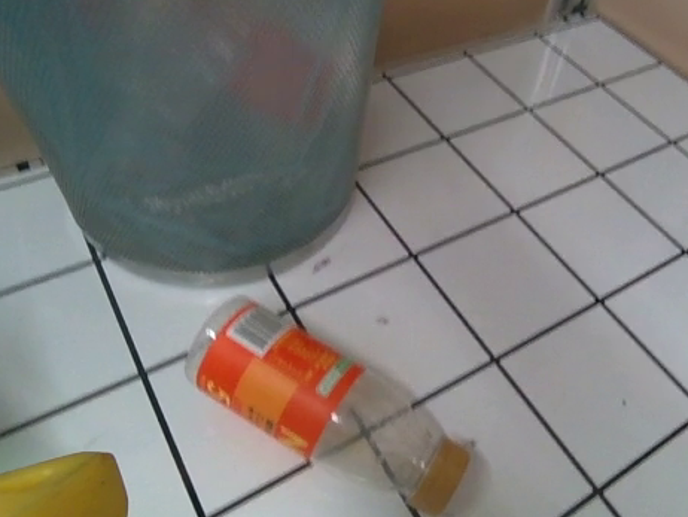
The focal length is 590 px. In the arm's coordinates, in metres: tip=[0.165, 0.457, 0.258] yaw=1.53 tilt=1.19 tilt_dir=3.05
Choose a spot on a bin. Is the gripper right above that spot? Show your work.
Bin: pixel (204, 91)
Going straight down, the gripper lands: below the image
Error right in the image ≈ -0.084 m
Error up in the image ≈ 0.206 m
Image right, in the arm's axes = (cos(yaw), sin(yaw)) = (cos(1.53), sin(1.53)) = (0.041, 0.999)
Image up, in the arm's axes = (-sin(yaw), cos(yaw)) = (-0.999, 0.041)
Move = error right × image right + error up × image up = -0.084 × (0.041, 0.999) + 0.206 × (-0.999, 0.041) = (-0.209, -0.075) m
Target = tip + move = (0.165, 0.457) + (-0.209, -0.075) = (-0.044, 0.382) m
Distance to move = √((-0.209)² + (-0.075)²) = 0.222 m
Lined up (within 0.02 m)? 0.222 ≥ 0.02, so no
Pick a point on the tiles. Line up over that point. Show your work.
Tiles: pixel (545, 346)
Going straight down, the gripper lands: below the image
Error right in the image ≈ 0.127 m
Error up in the image ≈ 0.186 m
Image right, in the arm's axes = (cos(yaw), sin(yaw)) = (cos(1.53), sin(1.53)) = (0.041, 0.999)
Image up, in the arm's axes = (-sin(yaw), cos(yaw)) = (-0.999, 0.041)
Move = error right × image right + error up × image up = 0.127 × (0.041, 0.999) + 0.186 × (-0.999, 0.041) = (-0.181, 0.134) m
Target = tip + move = (0.165, 0.457) + (-0.181, 0.134) = (-0.016, 0.591) m
Distance to move = √((-0.181)² + 0.134²) = 0.225 m
Lined up already (within 0.02 m)? 0.225 ≥ 0.02, so no
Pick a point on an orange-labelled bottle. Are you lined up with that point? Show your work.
Orange-labelled bottle: pixel (301, 386)
Going straight down, the gripper lands: below the image
Error right in the image ≈ -0.032 m
Error up in the image ≈ 0.115 m
Image right, in the arm's axes = (cos(yaw), sin(yaw)) = (cos(1.53), sin(1.53)) = (0.041, 0.999)
Image up, in the arm's axes = (-sin(yaw), cos(yaw)) = (-0.999, 0.041)
Move = error right × image right + error up × image up = -0.032 × (0.041, 0.999) + 0.115 × (-0.999, 0.041) = (-0.116, -0.027) m
Target = tip + move = (0.165, 0.457) + (-0.116, -0.027) = (0.049, 0.430) m
Distance to move = √((-0.116)² + (-0.027)²) = 0.119 m
Lined up (within 0.02 m)? 0.119 ≥ 0.02, so no
